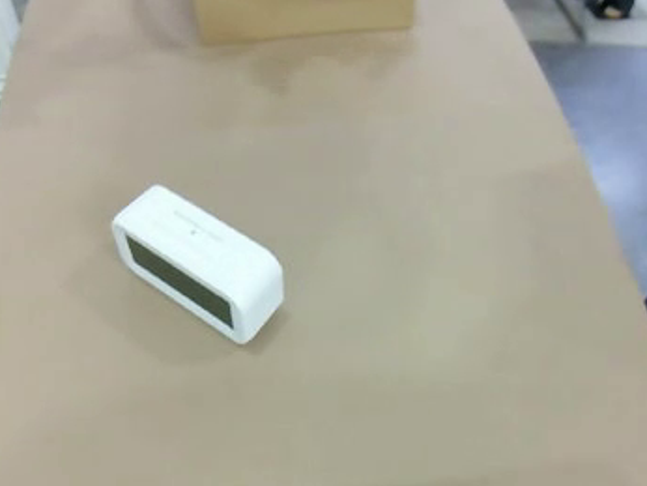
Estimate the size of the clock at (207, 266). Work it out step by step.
True size ≈ 14.0 cm
Endpoints: (124, 209), (274, 312)
Size in pixels = sqrt((274 - 124)^2 + (312 - 209)^2) = 182 px
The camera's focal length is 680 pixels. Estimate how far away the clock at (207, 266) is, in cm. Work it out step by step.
Distance from the camera = focal length * true size / size in pixels = 680 * 14.0 / 182 = 52.3 cm
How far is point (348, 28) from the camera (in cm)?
71.2
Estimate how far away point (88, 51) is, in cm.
70.9
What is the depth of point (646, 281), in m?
1.649
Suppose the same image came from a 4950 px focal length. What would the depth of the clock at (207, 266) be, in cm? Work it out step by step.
Distance from the camera = focal length * true size / size in pixels = 4950 * 14.0 / 182 = 380.8 cm
